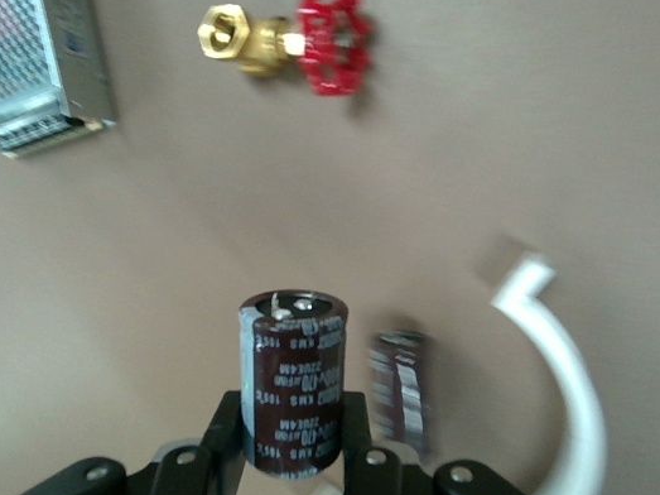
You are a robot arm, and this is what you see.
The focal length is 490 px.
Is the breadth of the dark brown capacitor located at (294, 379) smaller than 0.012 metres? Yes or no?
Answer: No.
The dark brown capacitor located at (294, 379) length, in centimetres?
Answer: I'd put the dark brown capacitor located at (294, 379) at 5.3 centimetres.
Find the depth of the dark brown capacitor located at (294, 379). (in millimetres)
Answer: I'd estimate 130 millimetres.
